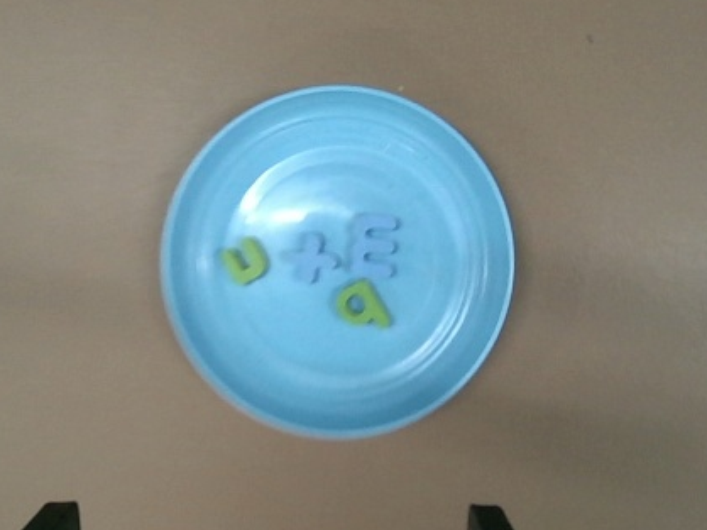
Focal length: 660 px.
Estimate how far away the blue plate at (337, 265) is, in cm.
37.7
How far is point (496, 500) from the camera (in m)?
0.407
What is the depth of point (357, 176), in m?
0.384
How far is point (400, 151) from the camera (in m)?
0.376
